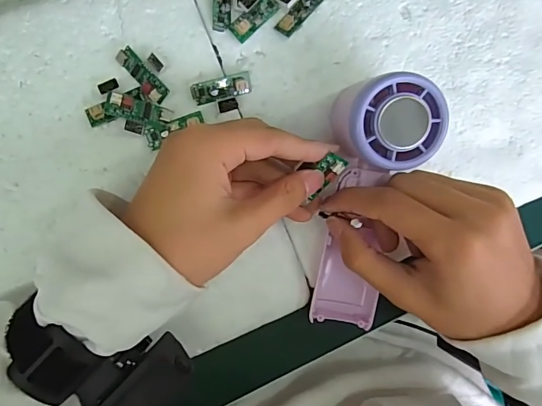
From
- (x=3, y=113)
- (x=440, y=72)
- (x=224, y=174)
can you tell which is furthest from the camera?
(x=440, y=72)

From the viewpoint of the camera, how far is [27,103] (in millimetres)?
257

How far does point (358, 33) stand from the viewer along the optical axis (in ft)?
0.986

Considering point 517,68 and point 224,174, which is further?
point 517,68

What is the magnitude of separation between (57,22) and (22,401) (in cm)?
21.6

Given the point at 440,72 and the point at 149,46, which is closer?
the point at 149,46

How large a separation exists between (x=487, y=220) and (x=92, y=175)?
23.0cm

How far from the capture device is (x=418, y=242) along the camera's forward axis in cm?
23.7

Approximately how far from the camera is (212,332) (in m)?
0.288

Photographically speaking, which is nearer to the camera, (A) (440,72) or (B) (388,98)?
(B) (388,98)

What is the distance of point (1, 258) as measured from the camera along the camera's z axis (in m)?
0.259

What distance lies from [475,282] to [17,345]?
0.231 metres

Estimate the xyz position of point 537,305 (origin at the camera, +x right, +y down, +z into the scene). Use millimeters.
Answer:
(146, 56, 248)

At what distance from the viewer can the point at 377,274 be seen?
25.9cm

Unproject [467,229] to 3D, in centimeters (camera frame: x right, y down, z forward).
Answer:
(9.9, 1.3, 22.6)

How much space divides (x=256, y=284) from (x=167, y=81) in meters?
0.148

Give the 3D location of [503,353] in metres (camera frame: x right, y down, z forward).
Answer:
(0.128, 0.083, 0.250)

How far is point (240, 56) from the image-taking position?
0.286m

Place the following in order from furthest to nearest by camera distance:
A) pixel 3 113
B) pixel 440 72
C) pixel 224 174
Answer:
1. pixel 440 72
2. pixel 3 113
3. pixel 224 174

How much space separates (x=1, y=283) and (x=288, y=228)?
187mm

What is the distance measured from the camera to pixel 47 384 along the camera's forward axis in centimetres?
20.3

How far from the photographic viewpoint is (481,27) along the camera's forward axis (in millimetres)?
320

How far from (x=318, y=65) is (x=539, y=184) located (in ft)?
0.618
